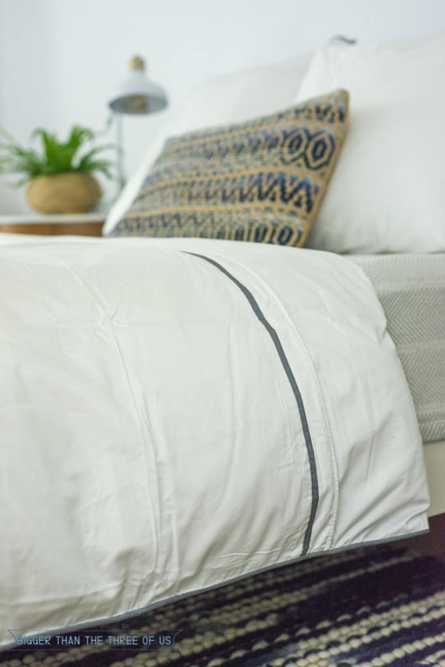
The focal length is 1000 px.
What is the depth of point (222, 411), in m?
1.307
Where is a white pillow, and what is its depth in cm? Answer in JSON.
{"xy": [219, 111], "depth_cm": 208.4}
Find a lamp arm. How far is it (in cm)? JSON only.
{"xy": [119, 153], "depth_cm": 280.0}
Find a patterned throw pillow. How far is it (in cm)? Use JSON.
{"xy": [244, 178], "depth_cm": 171.3}
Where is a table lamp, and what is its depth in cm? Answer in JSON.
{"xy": [135, 103], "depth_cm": 257.8}
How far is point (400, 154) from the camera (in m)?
1.662
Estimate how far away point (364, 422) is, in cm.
136.2
